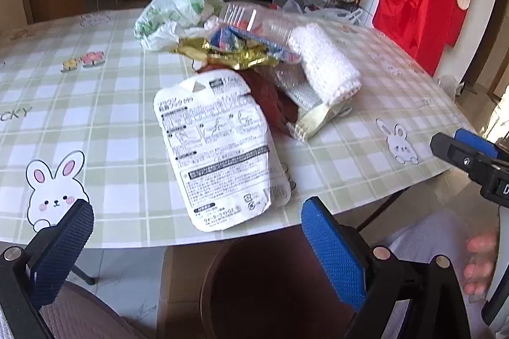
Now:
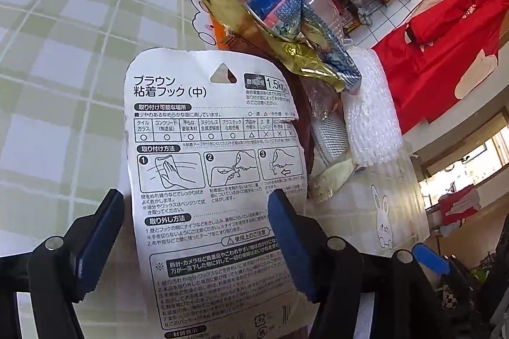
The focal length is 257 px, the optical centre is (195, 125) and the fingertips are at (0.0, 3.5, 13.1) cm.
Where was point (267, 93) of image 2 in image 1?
[224, 86]
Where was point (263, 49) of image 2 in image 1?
[222, 64]
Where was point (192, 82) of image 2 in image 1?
[184, 96]
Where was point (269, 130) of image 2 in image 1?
[232, 103]
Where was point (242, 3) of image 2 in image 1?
[205, 44]
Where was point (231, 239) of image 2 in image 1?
[219, 157]
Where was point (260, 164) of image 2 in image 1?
[231, 121]
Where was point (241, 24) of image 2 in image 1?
[207, 57]
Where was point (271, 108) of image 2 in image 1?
[229, 92]
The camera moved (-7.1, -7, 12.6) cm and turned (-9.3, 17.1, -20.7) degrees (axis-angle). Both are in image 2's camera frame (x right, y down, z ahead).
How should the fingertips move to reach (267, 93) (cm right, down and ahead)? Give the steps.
Same point in image 1: (224, 86)
Lens distortion: small
Corrected for the turn = (224, 86) rotated by (9.3, -17.1, 20.7) degrees = (168, 42)
Shift in x = 168 − 267 = -99 px
Pixels from centre = 168 − 195 = -27 px
Depth = (focal length × move right − pixels from centre × move ahead) / shift = (257 × (-7.1) − (-27) × 12.6) / (-99) = (-1824.7 − (-340.2)) / (-99) = -1484.5 / (-99) = 15.0 cm
Right of the camera = (x − centre x) × depth / focal length = (267 − 195) × 15.0 / 257 = 4.2 cm
Down from the camera = (y − centre y) × depth / focal length = (93 − 125) × 15.0 / 257 = -1.9 cm
From the fingertips = (right, down, depth) − fingertips = (4.2, -1.9, 15.0) − (0.0, 3.5, 13.1) = (4.2, -5.4, 1.9) cm
Is that point where the fingertips would close? no
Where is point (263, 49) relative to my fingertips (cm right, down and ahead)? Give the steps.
Same point in image 1: (222, 64)
Lens distortion: small
Corrected for the turn = (222, 64) rotated by (9.3, -17.1, 20.7) degrees = (174, 19)
Shift in x = 174 − 263 = -89 px
Pixels from centre = 174 − 195 = -21 px
Depth = (focal length × move right − pixels from centre × move ahead) / shift = (257 × (-7.1) − (-21) × 12.6) / (-89) = (-1824.7 − (-264.6)) / (-89) = -1560.1 / (-89) = 17.5 cm
Right of the camera ≈ 4.9 cm
Down from the camera ≈ -5.4 cm
From the fingertips = (right, down, depth) − fingertips = (4.9, -5.4, 17.5) − (0.0, 3.5, 13.1) = (4.9, -8.9, 4.4) cm
Is that point where the fingertips would close? no
